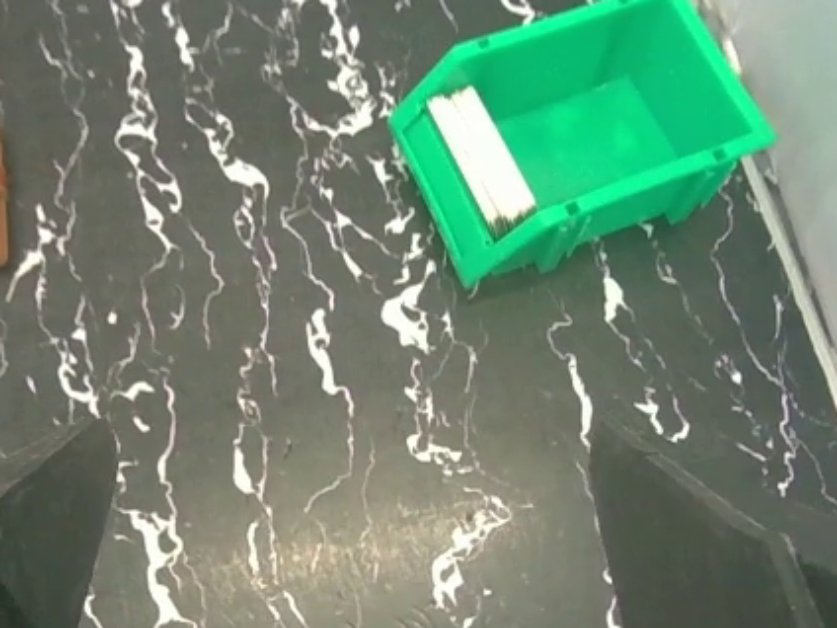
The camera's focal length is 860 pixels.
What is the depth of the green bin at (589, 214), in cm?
47.6
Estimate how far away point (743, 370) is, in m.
0.502
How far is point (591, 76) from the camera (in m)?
0.546
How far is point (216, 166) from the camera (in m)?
0.543
